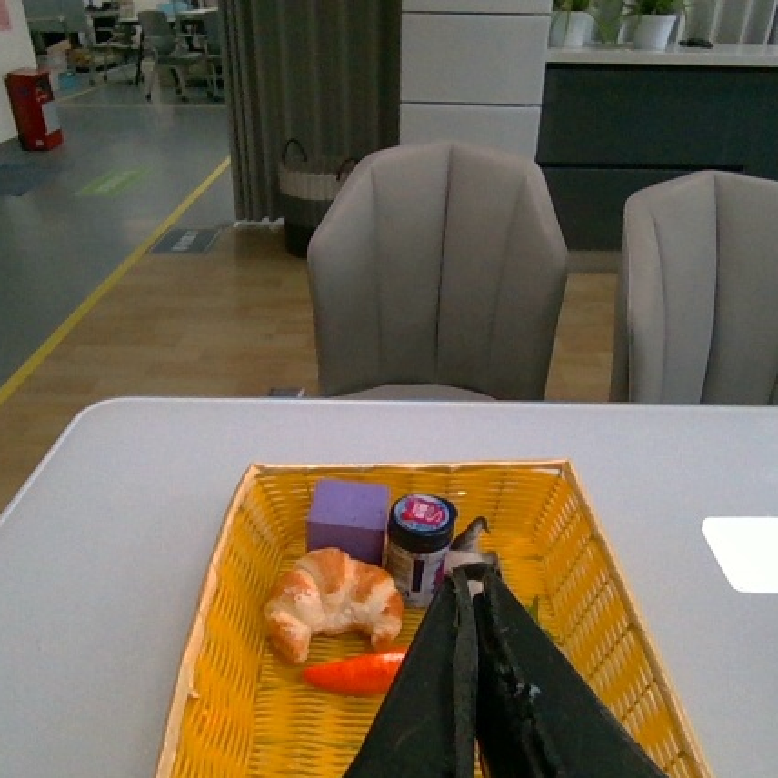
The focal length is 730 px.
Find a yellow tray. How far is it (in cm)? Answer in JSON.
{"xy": [259, 746], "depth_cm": 44.1}
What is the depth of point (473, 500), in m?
0.613
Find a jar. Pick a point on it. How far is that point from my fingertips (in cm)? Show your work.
Where the fingertips would meet: at (464, 598), depth ≈ 10.2 cm
Jar: at (420, 531), depth ≈ 49.9 cm
Ahead = object depth - fingertip depth = 49.9 - 10.2 = 39.7 cm
Right of the fingertips ≈ 0.5 cm
Down from the fingertips ≈ 3.7 cm
Straight-line distance = sqrt(ahead^2 + right^2 + down^2) = sqrt(39.7^2 + 0.5^2 + 3.7^2) = 39.9 cm
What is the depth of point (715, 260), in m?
1.156
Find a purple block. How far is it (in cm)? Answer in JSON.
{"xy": [351, 509], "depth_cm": 54.6}
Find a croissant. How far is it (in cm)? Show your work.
Pixel: (331, 595)
Opposite edges: (263, 614), (394, 590)
Apparent span = sqrt((394 - 263)^2 + (614 - 590)^2) = 133 px
Physical span ≈ 9.1 cm
Distance = focal length * physical span / apparent span = 730 * 9.1 / 133 = 49.9 cm
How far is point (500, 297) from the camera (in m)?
1.260
